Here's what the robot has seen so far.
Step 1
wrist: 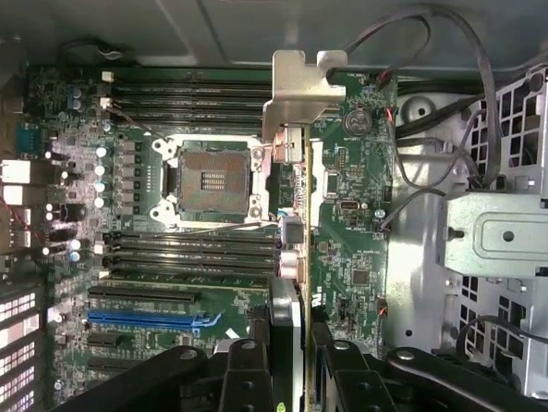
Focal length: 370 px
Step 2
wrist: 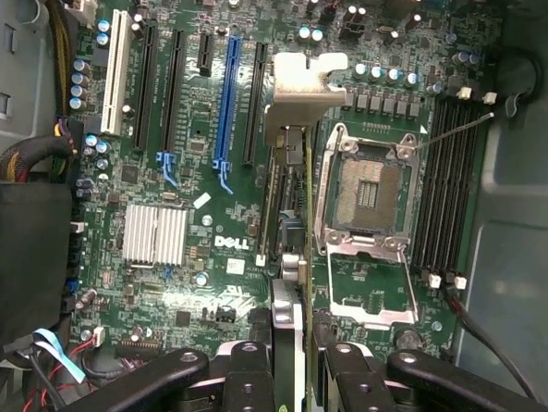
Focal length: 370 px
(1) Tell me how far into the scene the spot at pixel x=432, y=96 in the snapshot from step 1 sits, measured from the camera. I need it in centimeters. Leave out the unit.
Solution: 30.5
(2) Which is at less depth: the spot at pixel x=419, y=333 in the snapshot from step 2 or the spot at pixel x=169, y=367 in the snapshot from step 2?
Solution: spot at pixel x=169, y=367 in the snapshot from step 2
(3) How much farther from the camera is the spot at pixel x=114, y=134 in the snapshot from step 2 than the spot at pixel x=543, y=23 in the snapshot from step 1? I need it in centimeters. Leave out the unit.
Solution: 5.2
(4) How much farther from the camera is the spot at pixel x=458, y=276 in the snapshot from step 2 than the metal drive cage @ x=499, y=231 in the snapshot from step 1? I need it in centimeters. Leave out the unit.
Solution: 7.2
